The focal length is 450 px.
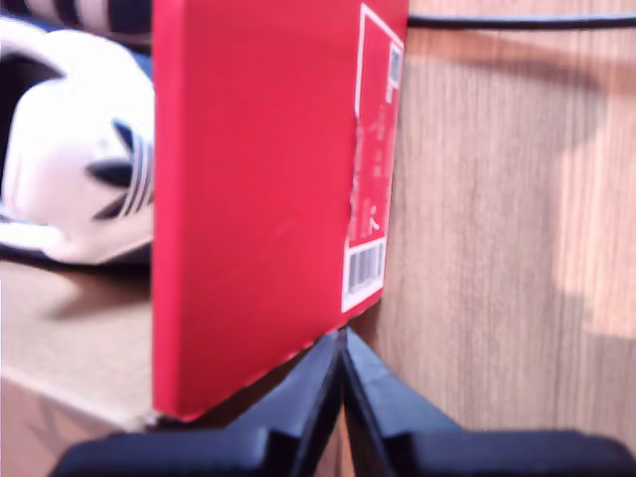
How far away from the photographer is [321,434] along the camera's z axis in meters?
0.094

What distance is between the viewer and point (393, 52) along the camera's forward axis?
0.149 m

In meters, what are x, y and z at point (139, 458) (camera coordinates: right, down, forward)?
(-0.023, 0.026, 0.055)

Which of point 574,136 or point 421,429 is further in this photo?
point 574,136

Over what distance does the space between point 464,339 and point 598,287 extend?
0.157ft

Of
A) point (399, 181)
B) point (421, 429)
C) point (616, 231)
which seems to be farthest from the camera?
point (399, 181)

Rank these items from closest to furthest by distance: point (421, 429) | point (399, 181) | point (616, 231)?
1. point (421, 429)
2. point (616, 231)
3. point (399, 181)

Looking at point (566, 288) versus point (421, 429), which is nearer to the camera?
point (421, 429)

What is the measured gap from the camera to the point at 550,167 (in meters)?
0.151

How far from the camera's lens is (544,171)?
0.498ft

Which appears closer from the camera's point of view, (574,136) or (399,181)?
(574,136)

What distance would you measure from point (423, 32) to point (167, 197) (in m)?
0.129

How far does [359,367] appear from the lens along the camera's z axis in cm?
10.4

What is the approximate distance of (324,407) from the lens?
0.096m

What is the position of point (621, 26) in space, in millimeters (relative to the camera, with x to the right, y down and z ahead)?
(90, -68, 138)

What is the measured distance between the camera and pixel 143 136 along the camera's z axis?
0.128 m

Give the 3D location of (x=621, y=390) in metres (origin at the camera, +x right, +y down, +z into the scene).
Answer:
(0.096, 0.047, 0.148)

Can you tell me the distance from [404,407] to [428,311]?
9.1 cm

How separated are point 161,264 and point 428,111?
123mm

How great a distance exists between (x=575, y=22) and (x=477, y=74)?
32 millimetres

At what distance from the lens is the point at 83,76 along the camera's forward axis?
0.130m

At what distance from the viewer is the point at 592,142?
0.145 m

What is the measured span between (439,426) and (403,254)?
10.1 cm
